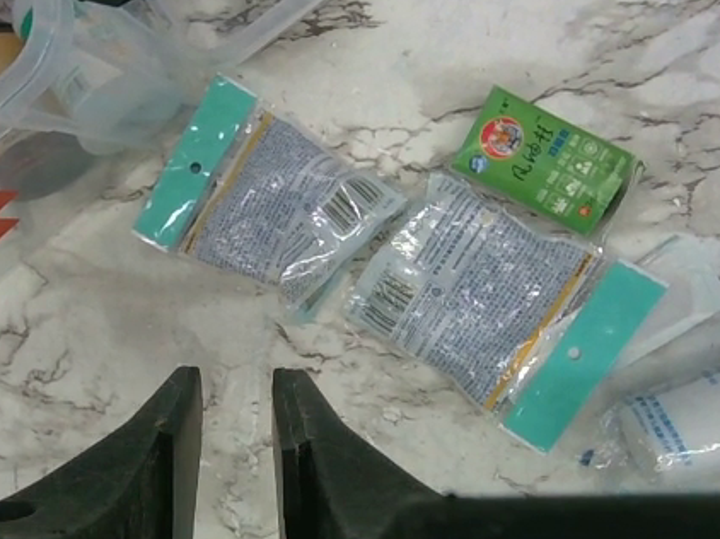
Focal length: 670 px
In real life, the green box at (565, 174) is about six centimetres long.
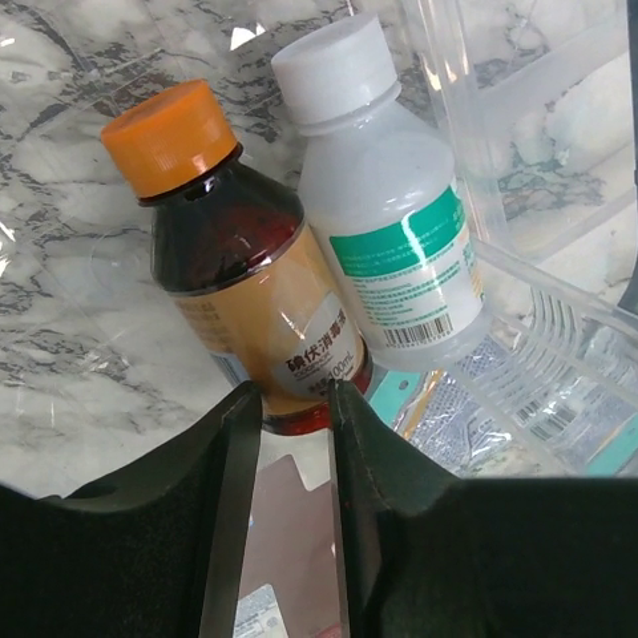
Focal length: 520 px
In real life, the white bottle at (386, 213) is about ten centimetres long.
